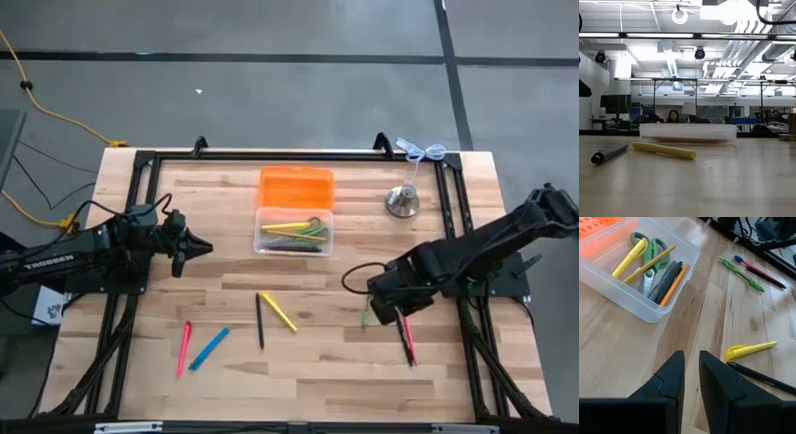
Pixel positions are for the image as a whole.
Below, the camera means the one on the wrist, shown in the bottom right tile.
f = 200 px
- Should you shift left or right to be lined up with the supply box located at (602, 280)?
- Left
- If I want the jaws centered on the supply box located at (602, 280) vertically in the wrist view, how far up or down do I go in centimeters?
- Up: 3.0 cm
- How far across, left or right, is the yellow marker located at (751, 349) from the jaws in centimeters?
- Right: 10.5 cm
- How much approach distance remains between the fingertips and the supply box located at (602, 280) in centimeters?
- About 12.9 cm
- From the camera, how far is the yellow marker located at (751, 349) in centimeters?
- About 30.2 cm
